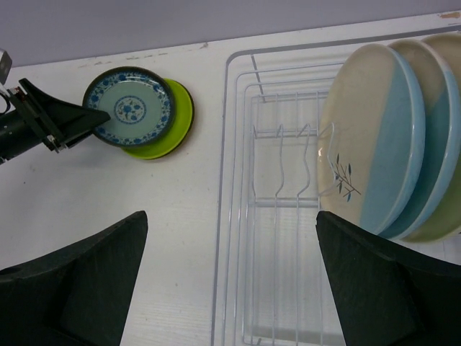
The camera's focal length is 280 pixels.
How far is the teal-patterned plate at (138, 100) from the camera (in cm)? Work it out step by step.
Physical size: about 13.5 cm
Edges: (116, 69), (144, 144)
Apparent size = sqrt((144 - 116)^2 + (144 - 69)^2) = 80 px
Distance = focal length * physical size / apparent size = 280 * 13.5 / 80 = 47.2 cm
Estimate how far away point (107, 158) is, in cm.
51.9
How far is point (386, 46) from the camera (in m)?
0.259
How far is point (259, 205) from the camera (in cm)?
43.2
